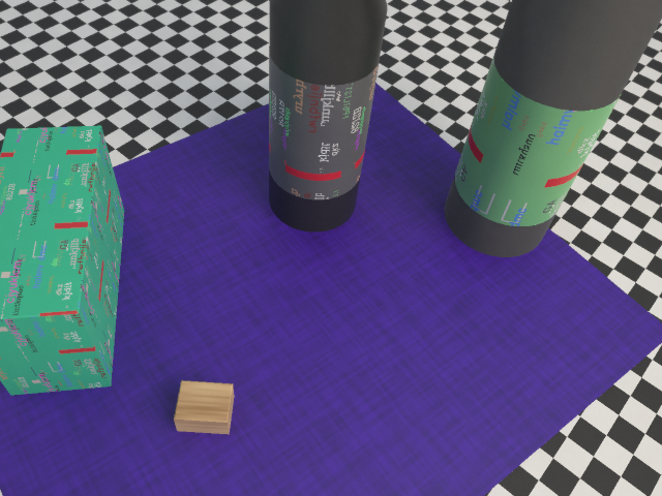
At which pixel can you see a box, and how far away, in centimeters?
[48, 262], 37.4 centimeters

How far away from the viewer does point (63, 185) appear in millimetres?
413

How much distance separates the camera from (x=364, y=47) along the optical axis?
0.397 meters

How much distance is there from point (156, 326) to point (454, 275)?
0.236 m

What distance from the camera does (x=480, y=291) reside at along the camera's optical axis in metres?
0.503

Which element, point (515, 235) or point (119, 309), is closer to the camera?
point (119, 309)

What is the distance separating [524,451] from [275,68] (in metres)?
0.306

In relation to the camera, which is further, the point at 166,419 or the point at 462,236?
the point at 462,236

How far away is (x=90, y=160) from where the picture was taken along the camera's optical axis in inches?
16.88

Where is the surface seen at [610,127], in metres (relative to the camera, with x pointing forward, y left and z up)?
(0.645, -0.284, 0.122)

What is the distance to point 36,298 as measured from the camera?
35.9 cm

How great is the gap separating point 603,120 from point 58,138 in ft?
1.226

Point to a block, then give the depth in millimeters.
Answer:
(204, 407), 403 millimeters

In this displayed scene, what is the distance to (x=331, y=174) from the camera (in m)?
0.476

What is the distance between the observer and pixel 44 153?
430 millimetres

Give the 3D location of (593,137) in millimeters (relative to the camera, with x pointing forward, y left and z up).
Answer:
(436, -180, 76)

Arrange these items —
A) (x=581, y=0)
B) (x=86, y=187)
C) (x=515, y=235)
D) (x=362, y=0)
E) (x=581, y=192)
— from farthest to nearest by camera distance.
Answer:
1. (x=581, y=192)
2. (x=515, y=235)
3. (x=86, y=187)
4. (x=362, y=0)
5. (x=581, y=0)

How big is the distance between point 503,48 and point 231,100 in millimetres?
299

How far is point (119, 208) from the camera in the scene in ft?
1.649
